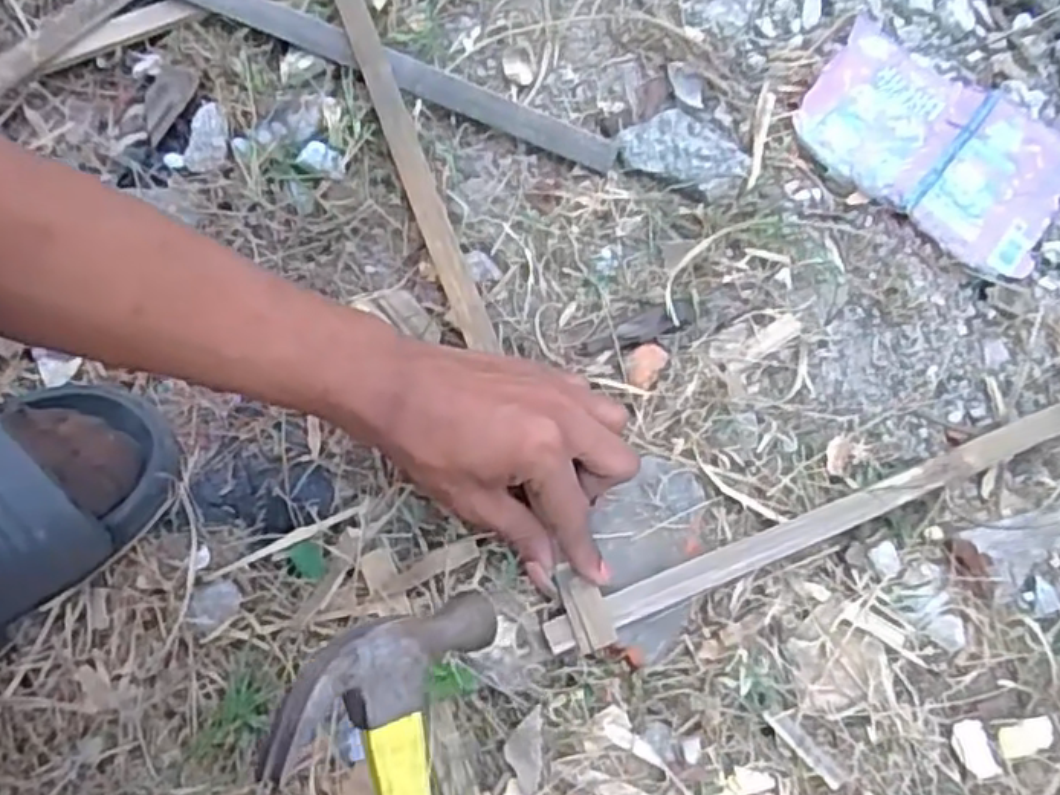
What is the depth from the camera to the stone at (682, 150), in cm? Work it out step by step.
Edge pixels: (619, 133), (747, 174)
Physical size parallel to the image plane ≈ 7.9 cm
Size in the image = √((747 - 619)² + (174 - 133)²) = 134 px
Focal length ≈ 890 px
Depth = focal length × physical size / size in the image = 890 × 7.9 / 134 = 52.5 cm
